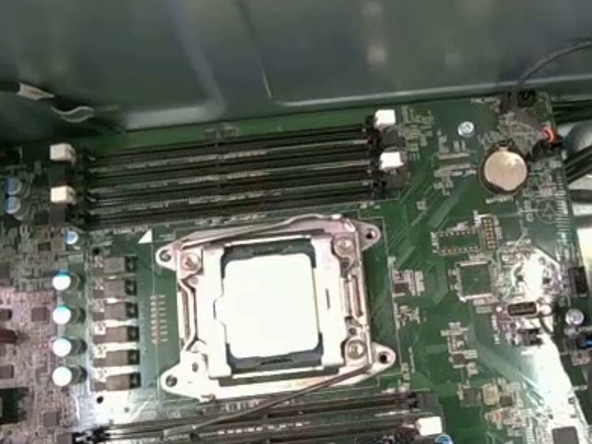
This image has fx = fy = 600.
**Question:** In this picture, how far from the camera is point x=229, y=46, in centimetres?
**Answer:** Point x=229, y=46 sits about 23.3 centimetres away.

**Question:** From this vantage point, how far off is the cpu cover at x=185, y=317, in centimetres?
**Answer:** 27.1 centimetres, roughly.

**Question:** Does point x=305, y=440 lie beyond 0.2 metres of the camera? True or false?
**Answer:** true

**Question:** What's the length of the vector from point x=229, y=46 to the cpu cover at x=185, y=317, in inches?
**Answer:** About 4.6 inches, straight-line.

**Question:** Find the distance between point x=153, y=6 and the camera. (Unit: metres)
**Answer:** That's 0.207 metres.

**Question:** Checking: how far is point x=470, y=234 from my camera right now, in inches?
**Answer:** Roughly 10.7 inches.

